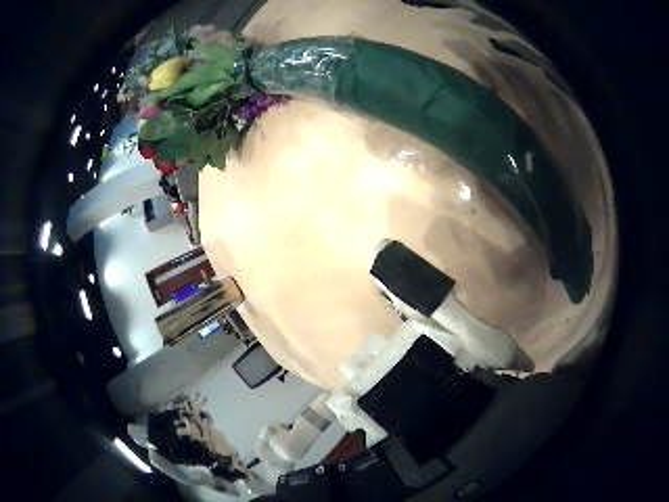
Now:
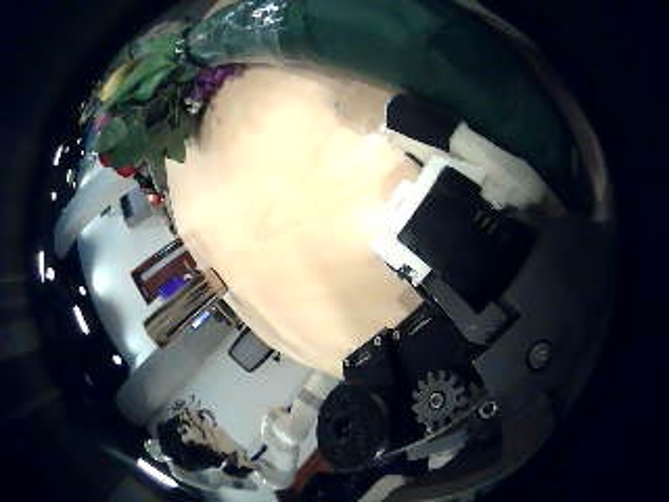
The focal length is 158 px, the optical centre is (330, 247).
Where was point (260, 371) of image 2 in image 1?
[263, 388]
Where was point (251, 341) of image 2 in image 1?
[258, 358]
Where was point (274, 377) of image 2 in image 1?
[278, 395]
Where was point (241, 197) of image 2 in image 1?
[275, 210]
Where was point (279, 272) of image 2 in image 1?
[302, 282]
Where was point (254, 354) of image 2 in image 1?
[259, 370]
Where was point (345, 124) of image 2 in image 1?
[373, 152]
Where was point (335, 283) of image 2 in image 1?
[356, 292]
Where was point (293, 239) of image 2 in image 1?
[321, 249]
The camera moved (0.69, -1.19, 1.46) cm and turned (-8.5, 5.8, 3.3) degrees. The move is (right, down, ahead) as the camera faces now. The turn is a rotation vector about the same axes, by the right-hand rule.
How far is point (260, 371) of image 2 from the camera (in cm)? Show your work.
In image 1: (263, 388)
Lens distortion: too large to triangulate
Depth ~ 175.8 cm
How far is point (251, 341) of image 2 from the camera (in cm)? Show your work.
In image 1: (258, 358)
Lens distortion: too large to triangulate
Depth ~ 168.1 cm
